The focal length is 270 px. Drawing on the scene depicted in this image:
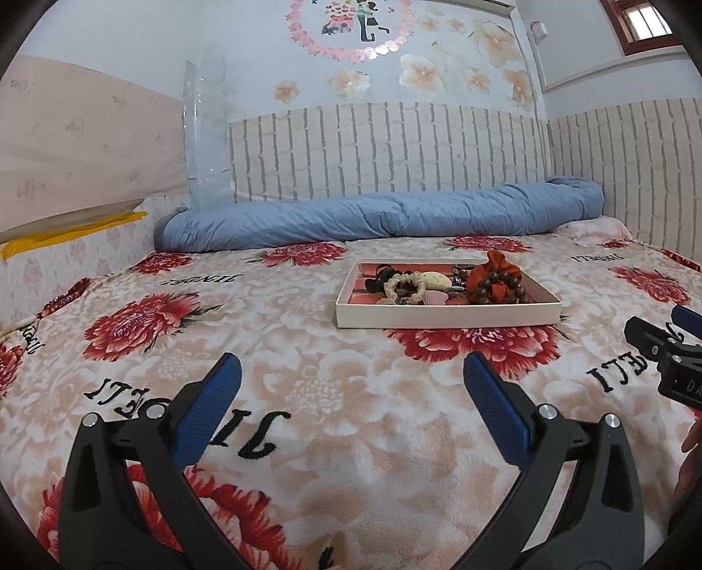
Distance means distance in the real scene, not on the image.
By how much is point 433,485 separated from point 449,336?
210mm

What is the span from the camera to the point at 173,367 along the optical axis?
10.60 inches

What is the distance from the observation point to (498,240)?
0.82 metres

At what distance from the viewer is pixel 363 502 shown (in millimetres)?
131

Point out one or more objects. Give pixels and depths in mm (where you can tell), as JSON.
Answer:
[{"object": "pink headboard", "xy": [79, 144]}, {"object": "rolled blue quilt", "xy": [377, 216], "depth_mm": 909}, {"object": "pale bead bracelet", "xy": [402, 282]}, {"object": "shallow cream tray", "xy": [448, 315], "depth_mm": 329}, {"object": "dark wooden bead bracelet", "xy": [496, 286]}]

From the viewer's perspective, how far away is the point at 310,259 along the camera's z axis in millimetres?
733

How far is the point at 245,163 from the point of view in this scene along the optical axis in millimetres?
1242

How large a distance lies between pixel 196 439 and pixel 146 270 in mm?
942

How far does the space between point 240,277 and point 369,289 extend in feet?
1.08

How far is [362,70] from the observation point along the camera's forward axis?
1.09 meters

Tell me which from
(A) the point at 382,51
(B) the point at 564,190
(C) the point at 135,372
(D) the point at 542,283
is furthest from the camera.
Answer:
(A) the point at 382,51

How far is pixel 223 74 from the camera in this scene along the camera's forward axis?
1058mm

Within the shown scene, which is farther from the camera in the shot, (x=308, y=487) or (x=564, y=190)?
(x=564, y=190)

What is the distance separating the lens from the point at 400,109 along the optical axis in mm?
1157

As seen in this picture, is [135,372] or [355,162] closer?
[135,372]

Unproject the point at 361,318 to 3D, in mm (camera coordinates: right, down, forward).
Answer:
(14, 50, 348)

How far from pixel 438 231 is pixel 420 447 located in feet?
2.72

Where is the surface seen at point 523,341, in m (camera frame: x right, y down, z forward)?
(0.222, 0.080, 0.292)
